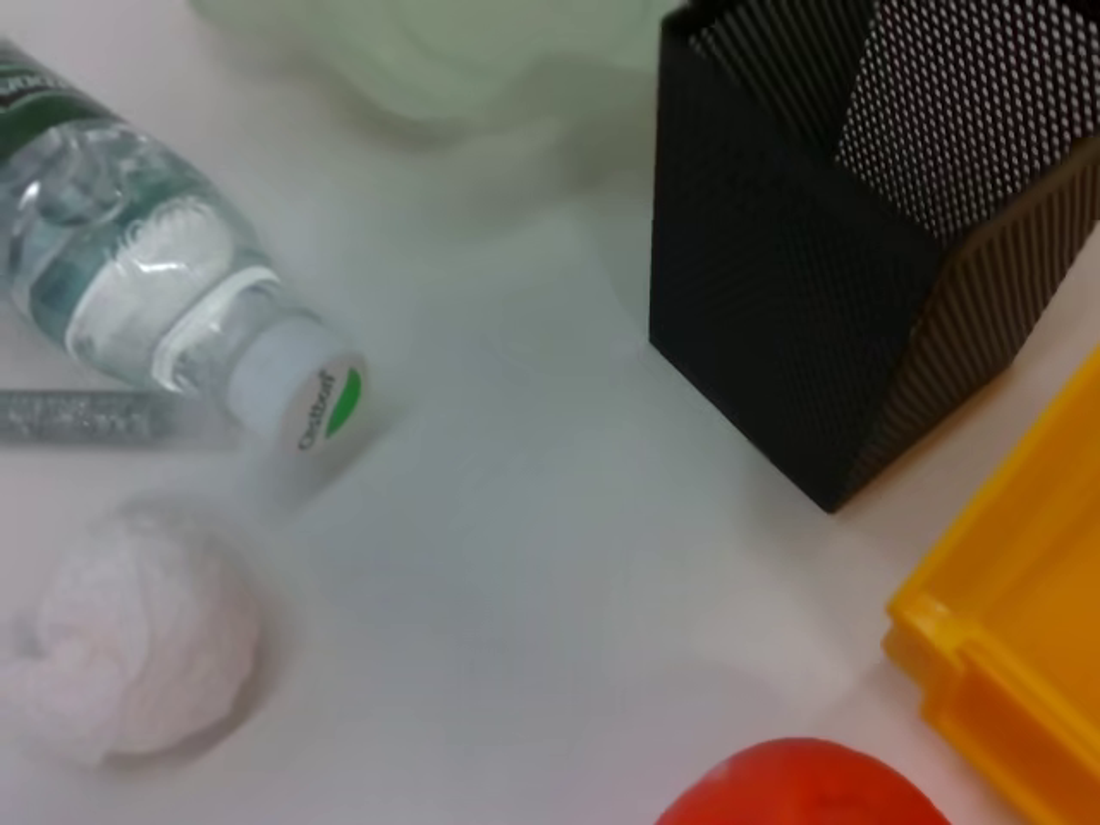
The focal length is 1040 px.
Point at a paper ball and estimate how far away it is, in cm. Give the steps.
Location: (131, 662)
Opposite edges: (47, 587), (230, 709)
Size in pixels = sqrt((230 - 47)^2 + (709 - 587)^2) = 220 px
True size: about 4.8 cm
Depth = focal length * true size / size in pixels = 1040 * 4.8 / 220 = 22.7 cm
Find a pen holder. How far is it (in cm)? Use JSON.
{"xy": [808, 256], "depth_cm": 20.0}
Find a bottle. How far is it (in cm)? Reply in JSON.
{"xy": [148, 274], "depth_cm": 25.6}
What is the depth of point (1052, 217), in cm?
19.7
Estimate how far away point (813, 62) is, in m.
0.242
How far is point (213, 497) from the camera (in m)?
0.279
